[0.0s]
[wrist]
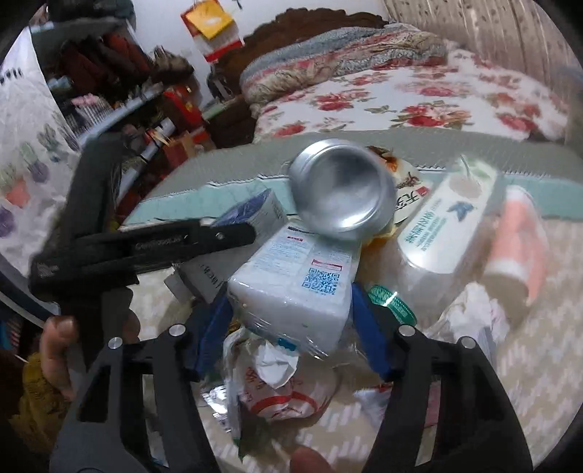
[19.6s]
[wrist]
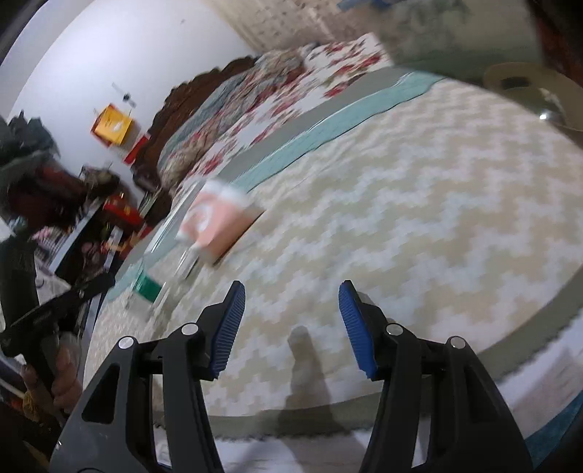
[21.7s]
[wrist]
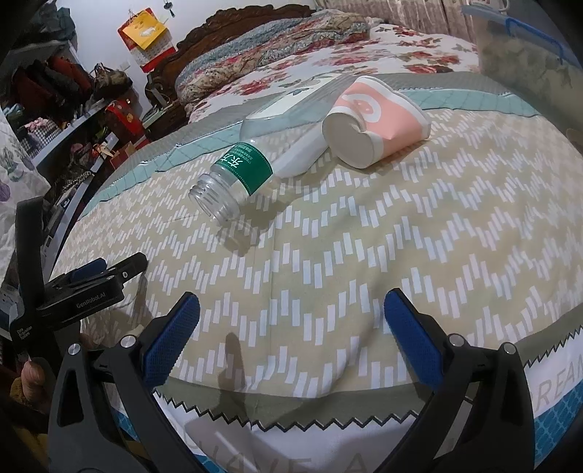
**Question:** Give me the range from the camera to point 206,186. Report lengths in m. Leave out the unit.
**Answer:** 0.145

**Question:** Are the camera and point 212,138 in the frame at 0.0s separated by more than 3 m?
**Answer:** Nope.

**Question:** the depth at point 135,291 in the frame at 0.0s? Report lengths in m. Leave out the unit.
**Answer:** 0.282

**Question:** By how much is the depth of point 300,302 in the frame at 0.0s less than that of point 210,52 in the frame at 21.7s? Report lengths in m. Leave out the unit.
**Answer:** 1.210

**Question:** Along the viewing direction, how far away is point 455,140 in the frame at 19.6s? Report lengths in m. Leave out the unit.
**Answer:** 0.143

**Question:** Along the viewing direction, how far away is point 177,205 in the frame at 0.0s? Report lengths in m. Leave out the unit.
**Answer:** 0.401

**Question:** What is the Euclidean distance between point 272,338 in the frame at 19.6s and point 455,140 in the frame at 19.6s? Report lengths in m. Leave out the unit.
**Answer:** 0.217

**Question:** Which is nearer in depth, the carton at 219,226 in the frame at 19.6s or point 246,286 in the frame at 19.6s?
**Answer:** point 246,286 in the frame at 19.6s

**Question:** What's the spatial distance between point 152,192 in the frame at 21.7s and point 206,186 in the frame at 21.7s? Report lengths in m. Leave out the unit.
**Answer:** 0.202

